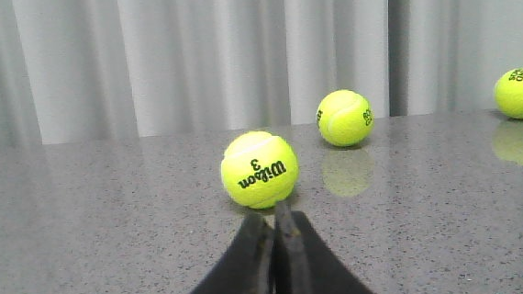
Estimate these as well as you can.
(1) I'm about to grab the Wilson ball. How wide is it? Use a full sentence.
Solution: The real width of the Wilson ball is roughly 6.6cm.
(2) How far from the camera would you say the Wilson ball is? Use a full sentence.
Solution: The picture puts the Wilson ball at a depth of 37.1cm.
